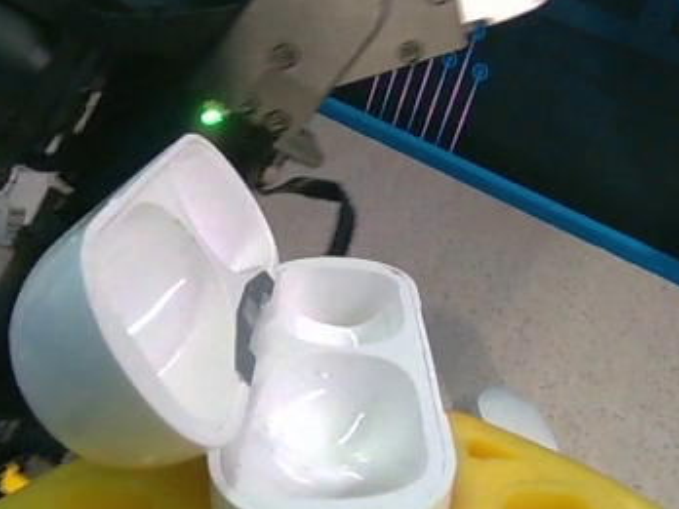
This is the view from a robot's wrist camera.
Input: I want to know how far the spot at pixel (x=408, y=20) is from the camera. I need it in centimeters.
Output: Around 19.3 cm.
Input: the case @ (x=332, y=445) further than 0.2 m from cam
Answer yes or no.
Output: No
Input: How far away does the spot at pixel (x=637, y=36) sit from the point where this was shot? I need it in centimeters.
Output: 70.3 cm, roughly.
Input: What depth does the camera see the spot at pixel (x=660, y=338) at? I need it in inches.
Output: It's roughly 24.0 in from the lens.
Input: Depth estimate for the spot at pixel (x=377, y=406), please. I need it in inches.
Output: It's 2.8 in away.
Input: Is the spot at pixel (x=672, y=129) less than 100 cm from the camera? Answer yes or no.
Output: Yes
